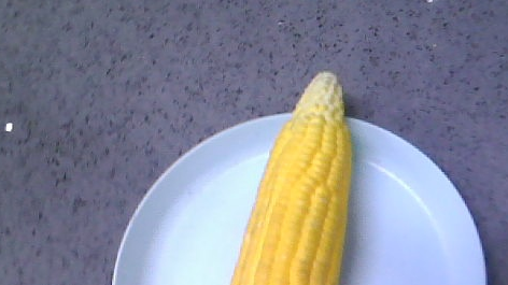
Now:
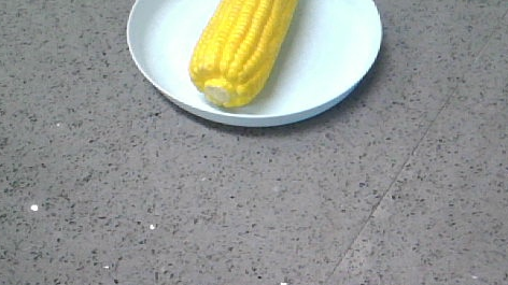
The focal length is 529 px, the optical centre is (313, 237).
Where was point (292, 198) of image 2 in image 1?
out of view
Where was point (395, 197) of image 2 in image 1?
out of view
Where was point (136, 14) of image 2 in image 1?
[116, 275]
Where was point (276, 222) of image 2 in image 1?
out of view
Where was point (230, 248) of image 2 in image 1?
out of view
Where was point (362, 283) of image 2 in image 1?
out of view
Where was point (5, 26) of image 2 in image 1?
out of view
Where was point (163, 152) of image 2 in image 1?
out of view
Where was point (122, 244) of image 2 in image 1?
out of view
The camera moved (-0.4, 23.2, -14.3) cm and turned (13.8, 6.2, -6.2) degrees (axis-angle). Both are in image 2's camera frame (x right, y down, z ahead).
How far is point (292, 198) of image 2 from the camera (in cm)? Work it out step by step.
Same point in image 1: out of view, so can't triangulate
Estimated depth ~ 33.6 cm
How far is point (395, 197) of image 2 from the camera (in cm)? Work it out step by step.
Same point in image 1: out of view, so can't triangulate
Estimated depth ~ 34.0 cm
